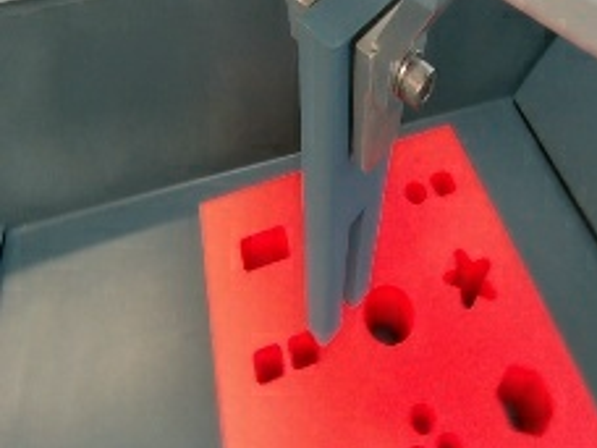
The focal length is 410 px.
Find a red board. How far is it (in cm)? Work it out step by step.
Position in the image: (451, 404)
Endpoints: (221, 408), (546, 307)
Size in the image = sqrt((546 - 221)^2 + (408 - 307)^2) = 340 px
Real size ≈ 23.1 cm
Distance from the camera = focal length * real size / size in the image = 410 * 23.1 / 340 = 27.9 cm
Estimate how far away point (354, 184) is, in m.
0.158
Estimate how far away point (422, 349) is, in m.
0.277
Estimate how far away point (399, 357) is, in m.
0.275
